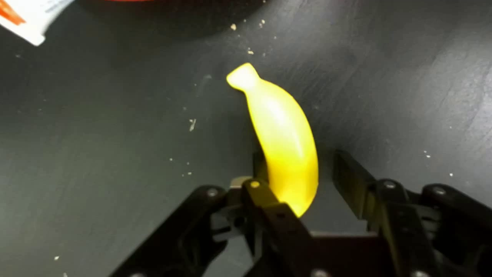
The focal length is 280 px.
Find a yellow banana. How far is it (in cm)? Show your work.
Pixel: (286, 131)
Edges: (260, 145), (309, 125)
Size in pixels = √((309 − 260)² + (145 − 125)²) = 53 px
Real size ≈ 2.8 cm
Distance from the camera = focal length × real size / size in pixels = 280 × 2.8 / 53 = 14.8 cm
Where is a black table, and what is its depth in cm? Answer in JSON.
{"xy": [115, 154], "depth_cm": 19.3}
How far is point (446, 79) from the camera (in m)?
0.153
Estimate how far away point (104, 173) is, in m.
0.199
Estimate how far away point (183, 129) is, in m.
0.181
